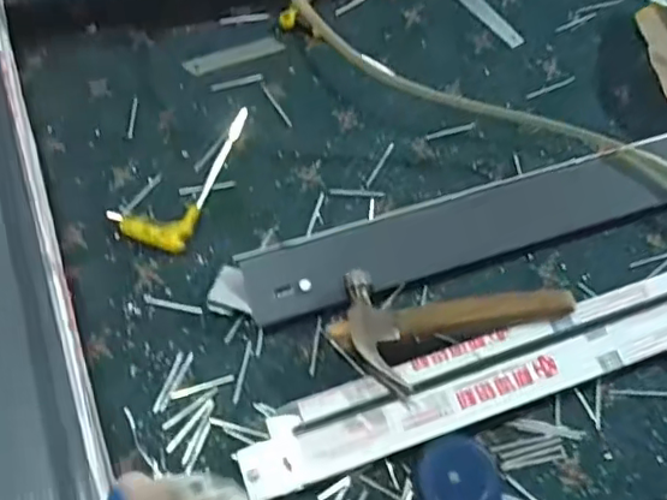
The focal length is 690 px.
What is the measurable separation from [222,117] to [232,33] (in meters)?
0.11

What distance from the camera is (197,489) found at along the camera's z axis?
1.347ft

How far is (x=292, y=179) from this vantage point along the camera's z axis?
650mm

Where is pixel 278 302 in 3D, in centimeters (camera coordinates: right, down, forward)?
(-4.6, 4.3, 57.7)

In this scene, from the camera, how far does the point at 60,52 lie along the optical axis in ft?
2.30

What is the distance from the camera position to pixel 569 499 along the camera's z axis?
542 mm

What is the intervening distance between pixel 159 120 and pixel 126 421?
0.932 ft

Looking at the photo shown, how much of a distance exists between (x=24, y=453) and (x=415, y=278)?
33.1 centimetres

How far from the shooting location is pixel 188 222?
0.62 metres

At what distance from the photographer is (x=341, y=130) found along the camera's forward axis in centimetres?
67.4

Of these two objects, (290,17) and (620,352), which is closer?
(620,352)

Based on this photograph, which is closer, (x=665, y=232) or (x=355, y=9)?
(x=665, y=232)

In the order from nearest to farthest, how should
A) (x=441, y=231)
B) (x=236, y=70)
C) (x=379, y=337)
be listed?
(x=379, y=337)
(x=441, y=231)
(x=236, y=70)

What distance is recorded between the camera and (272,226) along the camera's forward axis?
62.9 centimetres

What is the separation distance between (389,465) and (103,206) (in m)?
0.34

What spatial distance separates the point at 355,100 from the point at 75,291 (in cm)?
31.8

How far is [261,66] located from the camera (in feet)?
2.30

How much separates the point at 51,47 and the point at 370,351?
45.2 centimetres

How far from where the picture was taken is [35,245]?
0.55m

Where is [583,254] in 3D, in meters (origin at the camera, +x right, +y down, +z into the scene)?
(0.227, 0.004, 0.627)

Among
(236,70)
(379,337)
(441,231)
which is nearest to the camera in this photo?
(379,337)

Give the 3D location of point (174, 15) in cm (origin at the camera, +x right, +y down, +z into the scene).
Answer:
(-16.6, -24.5, 72.8)
